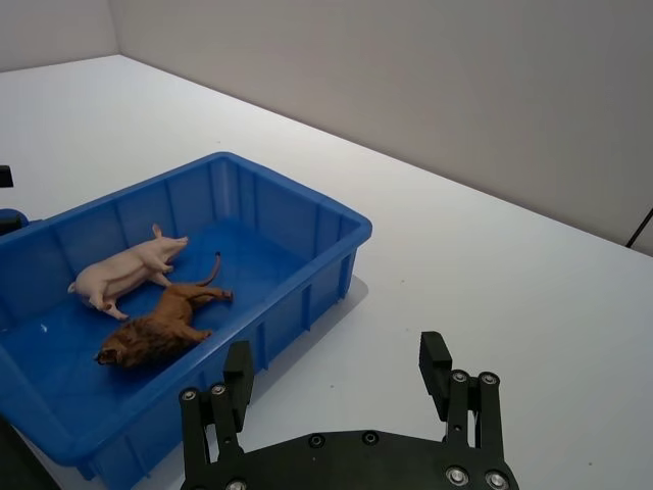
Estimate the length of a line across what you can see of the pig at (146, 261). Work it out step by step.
True size ~ 8.7 cm
Edge pixels: (88, 306), (178, 237)
Size in pixels = sqrt((178 - 88)**2 + (306 - 237)**2) = 113 px
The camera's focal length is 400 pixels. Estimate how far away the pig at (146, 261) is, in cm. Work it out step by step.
Depth = focal length * true size / size in pixels = 400 * 8.7 / 113 = 30.8 cm
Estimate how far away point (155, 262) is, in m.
0.322
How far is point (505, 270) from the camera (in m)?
0.396
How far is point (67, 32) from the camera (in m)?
0.741
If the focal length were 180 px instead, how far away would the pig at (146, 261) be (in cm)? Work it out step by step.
Depth = focal length * true size / size in pixels = 180 * 8.7 / 113 = 13.9 cm
